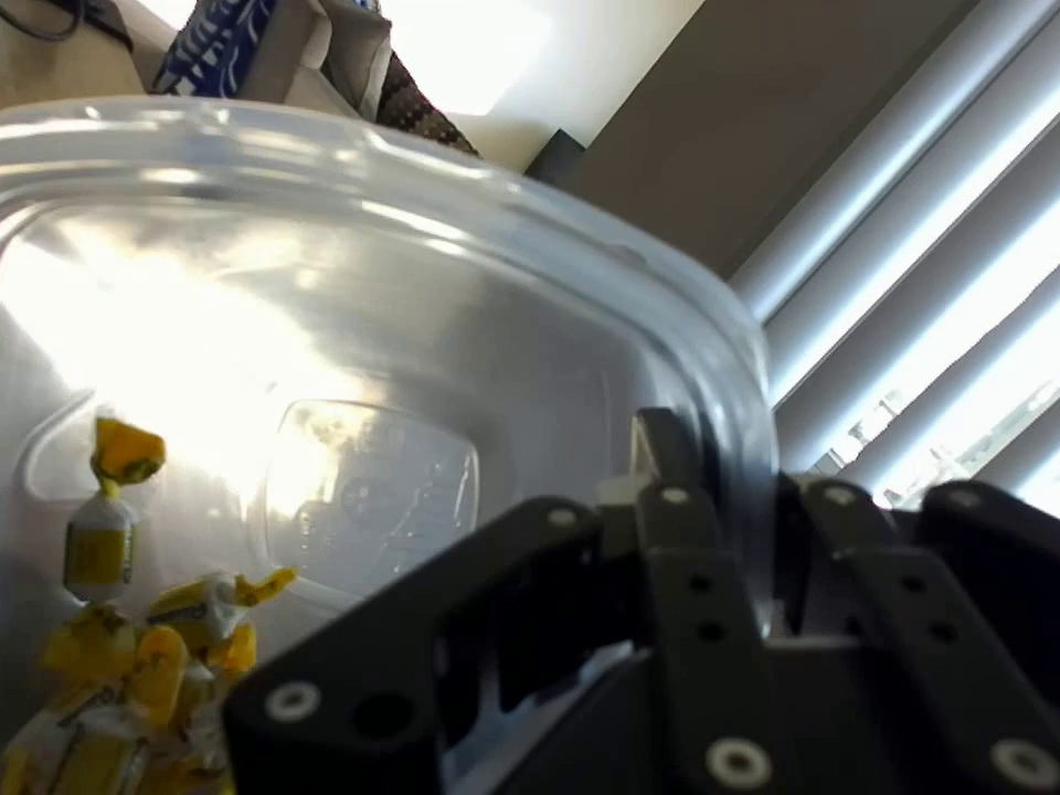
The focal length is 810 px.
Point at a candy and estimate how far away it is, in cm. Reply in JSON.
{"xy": [128, 454], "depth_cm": 20.1}
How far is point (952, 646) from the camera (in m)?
0.09
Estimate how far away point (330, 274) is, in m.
0.19
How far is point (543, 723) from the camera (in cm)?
11.6
